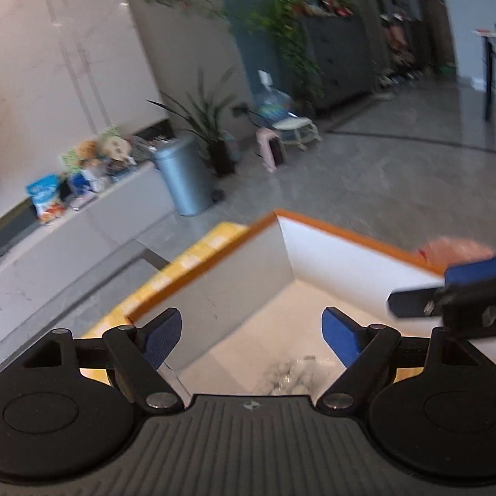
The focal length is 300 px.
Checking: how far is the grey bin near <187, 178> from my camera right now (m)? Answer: Around 1.504m.
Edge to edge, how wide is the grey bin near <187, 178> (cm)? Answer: It's about 22.7cm across.
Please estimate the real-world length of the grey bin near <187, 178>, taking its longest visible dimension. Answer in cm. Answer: Around 40.8cm, longest side.
